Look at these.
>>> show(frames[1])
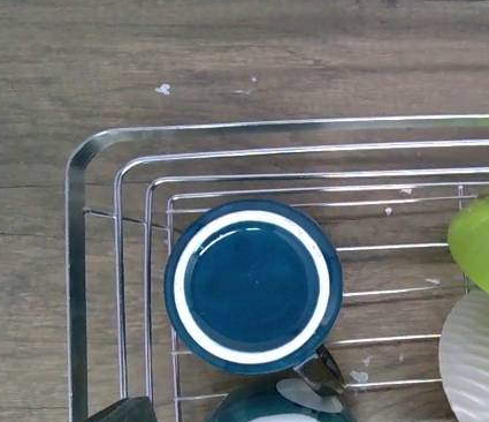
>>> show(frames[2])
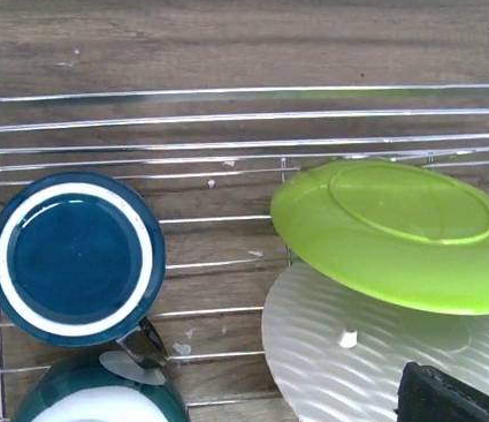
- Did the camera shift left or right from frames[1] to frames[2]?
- right
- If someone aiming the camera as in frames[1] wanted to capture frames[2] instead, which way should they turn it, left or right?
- right
